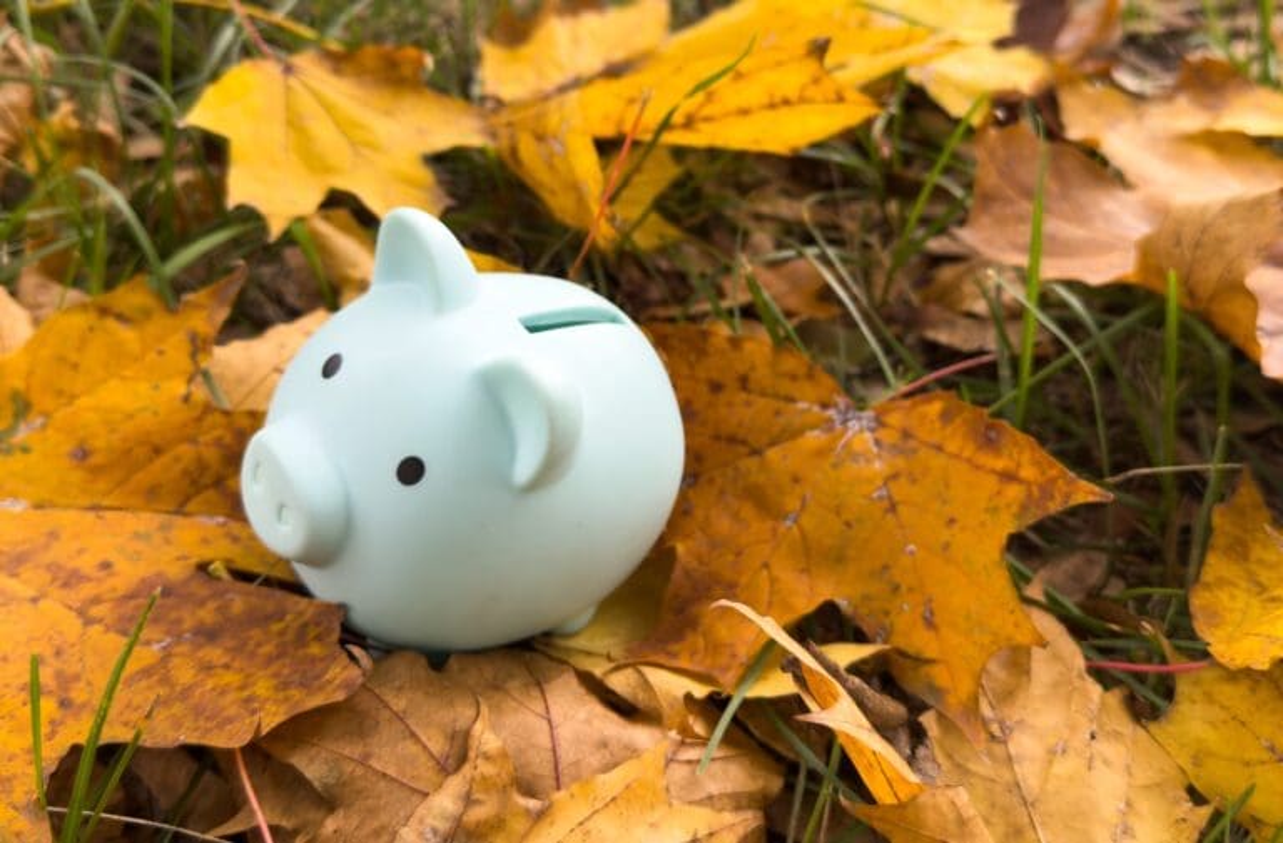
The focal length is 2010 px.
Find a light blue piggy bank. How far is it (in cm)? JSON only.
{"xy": [465, 449], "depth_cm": 40.9}
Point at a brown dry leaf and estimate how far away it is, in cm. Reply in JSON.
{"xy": [518, 715], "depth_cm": 42.9}
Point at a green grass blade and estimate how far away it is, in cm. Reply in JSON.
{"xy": [1029, 294], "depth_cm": 49.9}
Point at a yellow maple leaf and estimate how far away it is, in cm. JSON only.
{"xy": [846, 516], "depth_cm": 45.6}
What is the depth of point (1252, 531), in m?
0.441
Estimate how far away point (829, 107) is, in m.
0.505
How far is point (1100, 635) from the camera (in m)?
0.466
